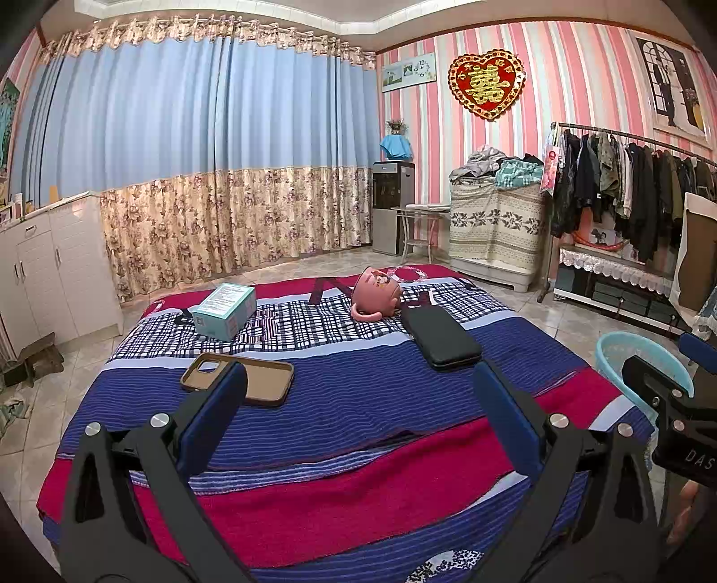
Which one is closer to the lens, the spot at x=459, y=396 or the spot at x=300, y=251, in this image?
(1) the spot at x=300, y=251
(2) the spot at x=459, y=396
-> 2
Which one is closer to the lens, the spot at x=390, y=247 or the spot at x=170, y=237, in this image?
(1) the spot at x=170, y=237
(2) the spot at x=390, y=247
-> 1
Which one is closer to the lens, the spot at x=307, y=213 or the spot at x=456, y=434, in this image?
(1) the spot at x=456, y=434
(2) the spot at x=307, y=213
-> 1
Please tell me the depth of the spot at x=241, y=241 as seen from the camera.
(1) 1.3 meters
(2) 0.7 meters
(3) 2.4 meters
-> 3
What's the length of the vector from the spot at x=456, y=434 to the spot at x=300, y=251?
(1) 2.7 meters
(2) 3.9 meters
(3) 1.3 meters
(4) 1.9 meters
-> 1
